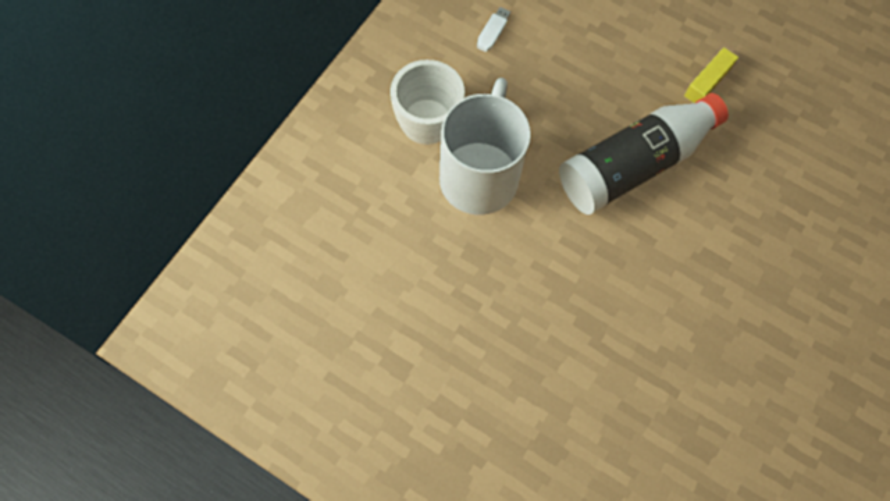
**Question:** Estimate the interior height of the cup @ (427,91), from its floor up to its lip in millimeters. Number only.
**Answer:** 48

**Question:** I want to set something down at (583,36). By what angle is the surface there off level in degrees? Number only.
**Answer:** 0

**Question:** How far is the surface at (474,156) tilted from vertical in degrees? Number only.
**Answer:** 90

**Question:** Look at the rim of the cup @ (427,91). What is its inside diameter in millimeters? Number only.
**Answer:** 55

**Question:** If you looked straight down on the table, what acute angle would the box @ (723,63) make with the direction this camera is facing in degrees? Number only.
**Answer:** 37

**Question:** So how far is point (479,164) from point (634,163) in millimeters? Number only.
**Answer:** 139

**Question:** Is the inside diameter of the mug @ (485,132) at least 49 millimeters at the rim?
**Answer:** Yes

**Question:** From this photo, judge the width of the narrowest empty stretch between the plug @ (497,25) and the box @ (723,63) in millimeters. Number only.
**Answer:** 185

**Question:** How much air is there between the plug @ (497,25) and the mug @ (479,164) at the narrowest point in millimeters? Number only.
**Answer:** 73

